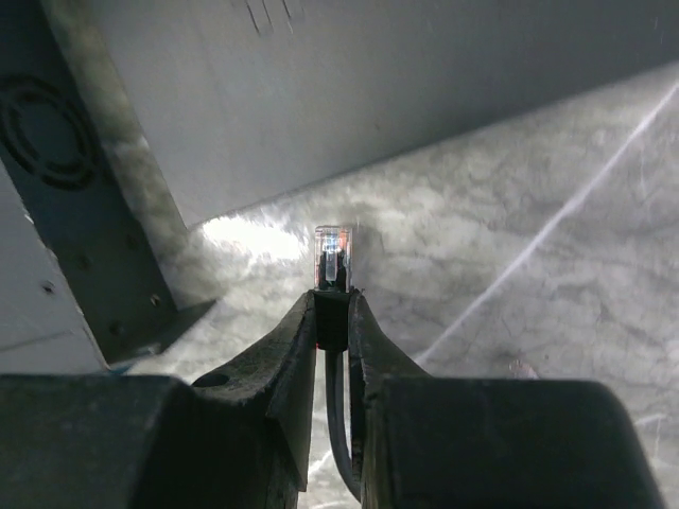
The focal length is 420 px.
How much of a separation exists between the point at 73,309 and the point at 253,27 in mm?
97

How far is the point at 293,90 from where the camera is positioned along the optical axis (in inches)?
4.59

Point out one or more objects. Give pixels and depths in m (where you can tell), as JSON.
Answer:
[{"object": "clear plug", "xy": [334, 252]}, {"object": "grey block", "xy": [403, 95], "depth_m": 0.113}]

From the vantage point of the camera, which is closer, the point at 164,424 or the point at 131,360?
the point at 164,424

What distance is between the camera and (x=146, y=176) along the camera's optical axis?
0.509 feet

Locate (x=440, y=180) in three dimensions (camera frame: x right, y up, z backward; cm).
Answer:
(3.2, 2.5, -14.3)

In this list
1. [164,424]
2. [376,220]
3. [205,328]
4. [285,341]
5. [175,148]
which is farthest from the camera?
[205,328]

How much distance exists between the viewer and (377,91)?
4.48 inches

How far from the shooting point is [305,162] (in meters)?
0.12

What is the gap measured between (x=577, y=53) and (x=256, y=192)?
9.5cm

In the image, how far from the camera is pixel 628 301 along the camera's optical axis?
147 mm

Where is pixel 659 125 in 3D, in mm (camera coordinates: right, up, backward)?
(98, 40, -130)

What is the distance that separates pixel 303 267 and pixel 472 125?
7.9 cm

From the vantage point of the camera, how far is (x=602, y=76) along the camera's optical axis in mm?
106

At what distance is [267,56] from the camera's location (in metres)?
0.12

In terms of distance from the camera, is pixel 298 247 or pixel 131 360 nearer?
pixel 131 360

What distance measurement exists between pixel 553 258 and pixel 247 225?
0.11 metres

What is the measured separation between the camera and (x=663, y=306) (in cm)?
14.6
